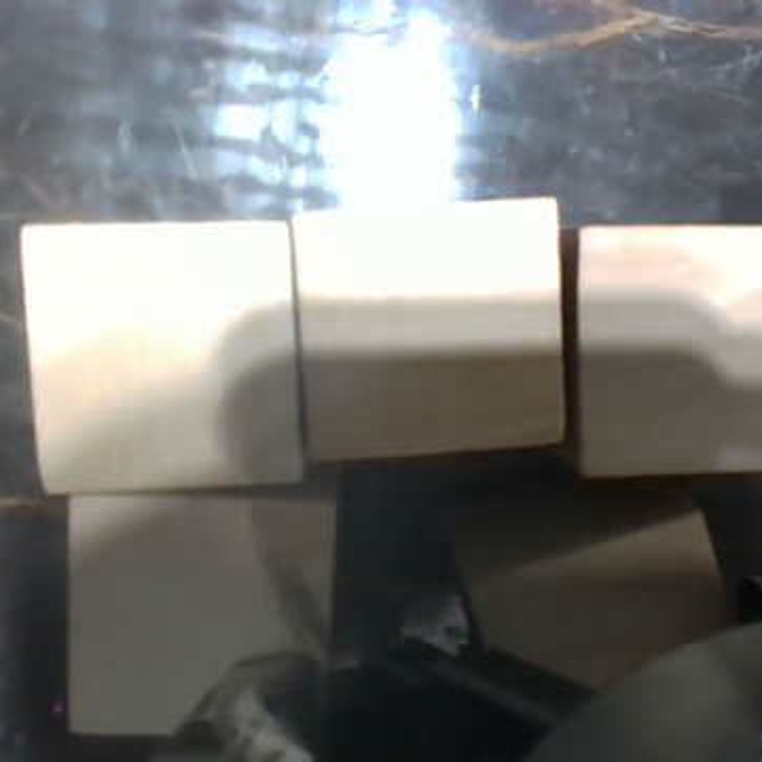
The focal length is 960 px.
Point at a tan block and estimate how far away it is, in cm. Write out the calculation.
Location: (691, 293)
Endpoints: (697, 227), (697, 473)
Span in the image = 473 - 227 = 246 px
True span ~ 4.8 cm
Distance = focal length * true span / span in the image = 960 * 4.8 / 246 = 18.7 cm
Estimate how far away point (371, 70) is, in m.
0.221
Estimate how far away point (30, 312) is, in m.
0.175
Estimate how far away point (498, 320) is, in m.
0.182
